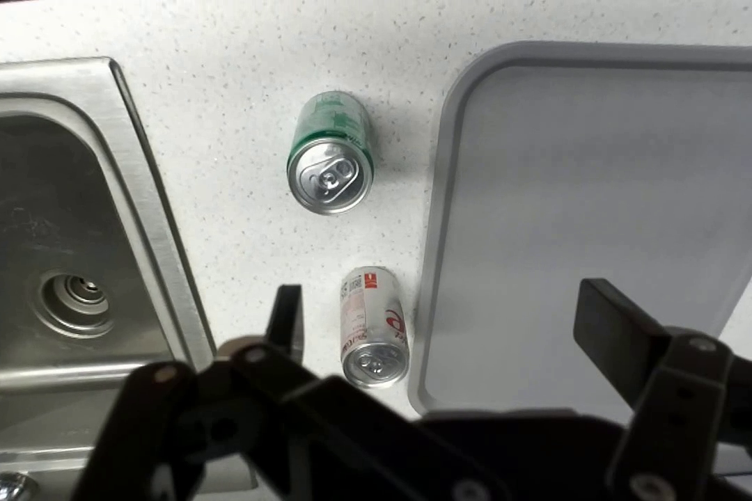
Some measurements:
**Question:** Does the grey tray at pixel (x=610, y=162) come after or before the image centre in a left-to-right scan?
**Answer:** after

**Question:** To move the grey tray at pixel (x=610, y=162) farther from the frame's centre, would a left or right pan of the camera help?
**Answer:** left

